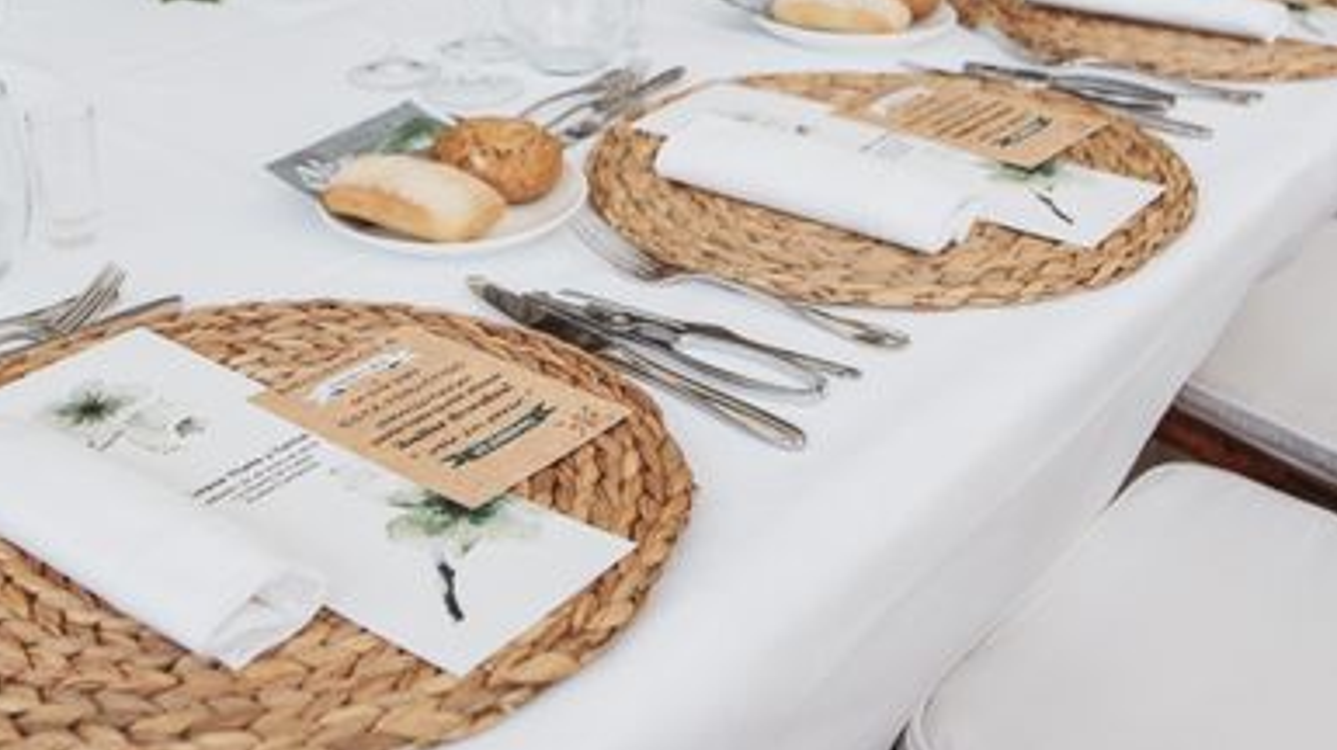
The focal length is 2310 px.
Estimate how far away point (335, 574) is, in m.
0.915
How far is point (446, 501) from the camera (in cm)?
96.0
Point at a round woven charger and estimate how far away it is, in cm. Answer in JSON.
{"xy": [161, 699], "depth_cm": 85.3}
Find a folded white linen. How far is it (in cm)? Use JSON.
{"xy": [119, 536], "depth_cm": 90.6}
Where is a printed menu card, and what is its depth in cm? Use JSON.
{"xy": [317, 498], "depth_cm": 96.4}
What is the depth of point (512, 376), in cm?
105.3
